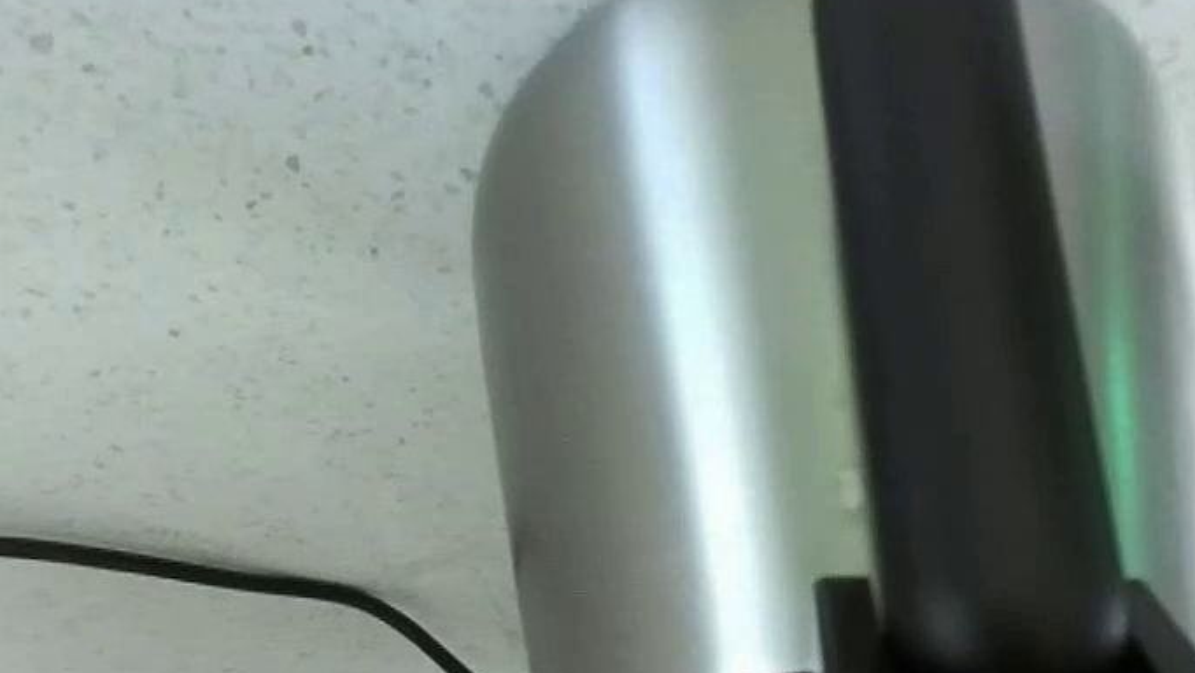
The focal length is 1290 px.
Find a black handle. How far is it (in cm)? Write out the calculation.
Position in the image: (987, 496)
Opposite edges: (849, 325), (1070, 298)
Size in the image = √((1070 − 849)² + (325 − 298)²) = 223 px
Real size ≈ 2.8 cm
Distance = focal length × real size / size in the image = 1290 × 2.8 / 223 = 16.2 cm
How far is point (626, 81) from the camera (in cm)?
21.7
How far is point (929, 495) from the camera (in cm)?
14.9
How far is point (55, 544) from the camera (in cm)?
43.1
